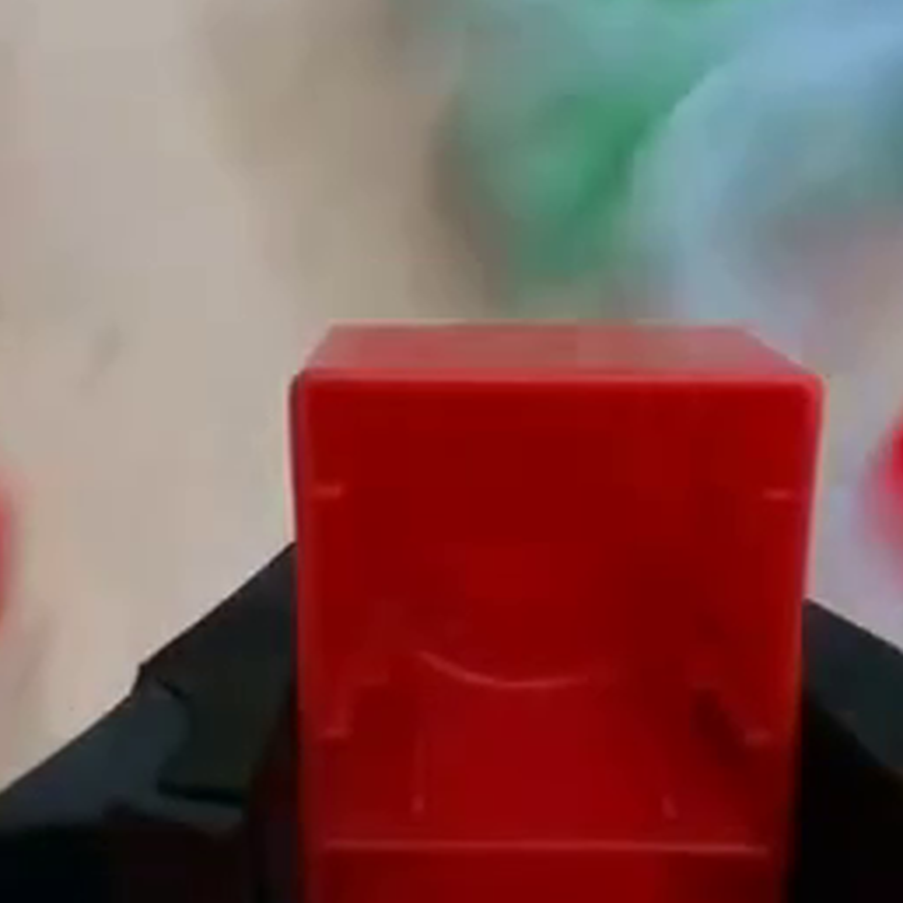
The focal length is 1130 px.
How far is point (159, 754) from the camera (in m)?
0.06
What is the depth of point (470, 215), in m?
0.35
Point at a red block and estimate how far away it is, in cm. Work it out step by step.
Location: (554, 474)
Edges: (299, 672), (796, 672)
Apparent size = 796 - 299 = 497 px
Real size ~ 3.3 cm
Distance = focal length * real size / apparent size = 1130 * 3.3 / 497 = 7.5 cm
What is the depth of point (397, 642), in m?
0.07
